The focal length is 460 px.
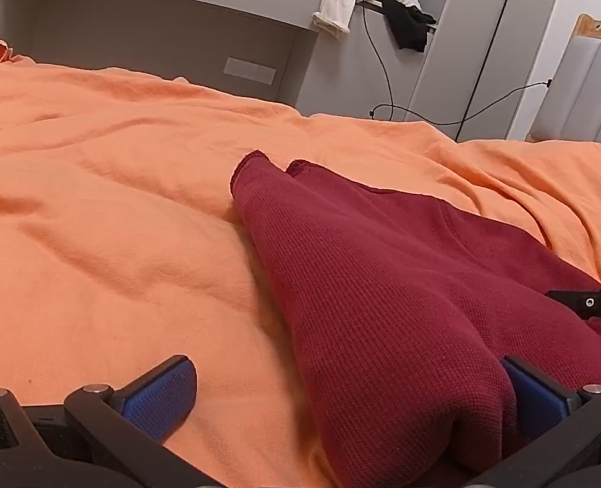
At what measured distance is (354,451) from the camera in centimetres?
11.9

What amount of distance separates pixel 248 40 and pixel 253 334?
87.14 inches

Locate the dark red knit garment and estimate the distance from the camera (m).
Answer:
(390, 296), 0.144 m

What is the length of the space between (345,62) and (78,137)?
1.564 metres

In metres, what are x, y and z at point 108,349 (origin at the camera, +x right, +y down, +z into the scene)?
(-0.066, 0.035, 0.145)

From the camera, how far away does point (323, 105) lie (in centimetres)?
180.0

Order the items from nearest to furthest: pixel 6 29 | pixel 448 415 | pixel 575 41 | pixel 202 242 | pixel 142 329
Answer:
pixel 448 415 < pixel 142 329 < pixel 202 242 < pixel 575 41 < pixel 6 29

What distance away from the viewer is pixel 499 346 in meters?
0.161

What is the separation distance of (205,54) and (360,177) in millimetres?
1932

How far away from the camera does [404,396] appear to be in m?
0.117

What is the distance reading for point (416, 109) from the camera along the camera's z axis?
187.1cm

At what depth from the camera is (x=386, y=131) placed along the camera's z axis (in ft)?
2.246

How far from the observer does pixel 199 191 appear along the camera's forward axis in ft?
1.011

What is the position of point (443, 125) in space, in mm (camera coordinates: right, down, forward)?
(617, -525, 1919)

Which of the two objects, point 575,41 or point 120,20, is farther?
point 120,20

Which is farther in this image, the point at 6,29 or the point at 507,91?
the point at 507,91

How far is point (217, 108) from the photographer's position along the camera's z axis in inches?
22.49

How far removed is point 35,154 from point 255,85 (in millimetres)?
2060

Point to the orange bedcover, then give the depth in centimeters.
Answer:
[30,197], 22.3 centimeters
